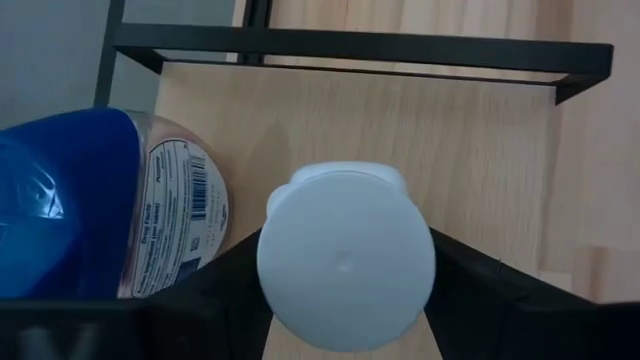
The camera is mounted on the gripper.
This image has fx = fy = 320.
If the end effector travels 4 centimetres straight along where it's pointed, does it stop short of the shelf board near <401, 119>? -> Yes.
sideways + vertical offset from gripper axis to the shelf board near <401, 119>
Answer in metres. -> Right by 0.026 metres and up by 0.032 metres.
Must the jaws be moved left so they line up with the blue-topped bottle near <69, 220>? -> Yes.
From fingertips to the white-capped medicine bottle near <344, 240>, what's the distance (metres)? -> 0.041 metres.
